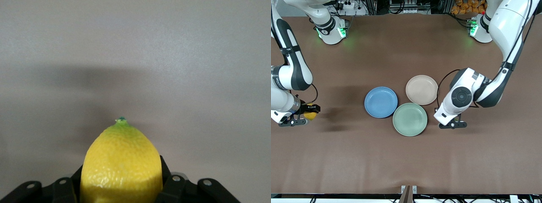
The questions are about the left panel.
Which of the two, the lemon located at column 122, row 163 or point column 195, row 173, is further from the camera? point column 195, row 173
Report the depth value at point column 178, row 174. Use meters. ~0.118 meters
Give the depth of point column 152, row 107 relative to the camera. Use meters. ~0.248 meters
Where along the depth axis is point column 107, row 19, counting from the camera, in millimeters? ~222 millimeters
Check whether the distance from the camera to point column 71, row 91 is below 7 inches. no
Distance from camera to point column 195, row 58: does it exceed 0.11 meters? yes
